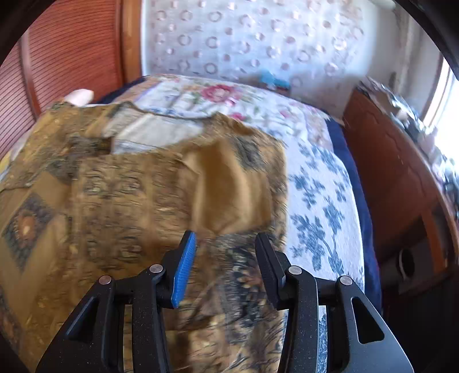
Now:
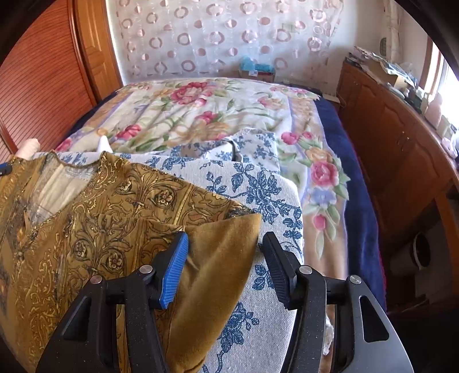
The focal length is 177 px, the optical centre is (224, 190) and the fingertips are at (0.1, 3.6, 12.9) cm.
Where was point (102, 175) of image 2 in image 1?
[218, 129]
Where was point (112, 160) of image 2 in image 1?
[227, 120]
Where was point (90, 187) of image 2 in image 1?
[209, 134]
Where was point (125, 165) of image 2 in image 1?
[242, 126]
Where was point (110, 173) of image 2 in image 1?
[226, 129]
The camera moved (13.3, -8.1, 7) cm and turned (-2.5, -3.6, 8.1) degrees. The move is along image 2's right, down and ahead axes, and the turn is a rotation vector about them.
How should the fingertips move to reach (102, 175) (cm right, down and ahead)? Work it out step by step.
Same point in image 1: (218, 129)
Lens distortion: too large to triangulate
Depth ≈ 16.4 cm
Right of the camera ≈ -13.7 cm
Down from the camera ≈ -1.6 cm
Offset = (right, down, depth) − fingertips = (-13.7, -1.6, 16.4) − (0.1, 3.6, 12.9) = (-13.8, -5.2, 3.5) cm
If I closed now, would that point be between the fingertips? no
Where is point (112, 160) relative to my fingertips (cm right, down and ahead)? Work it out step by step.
Same point in image 1: (227, 120)
Lens distortion: too large to triangulate
Depth ≈ 17.0 cm
Right of the camera ≈ -12.8 cm
Down from the camera ≈ -3.4 cm
Offset = (right, down, depth) − fingertips = (-12.8, -3.4, 17.0) − (0.1, 3.6, 12.9) = (-12.9, -7.0, 4.1) cm
If I closed now, would that point be between the fingertips? no
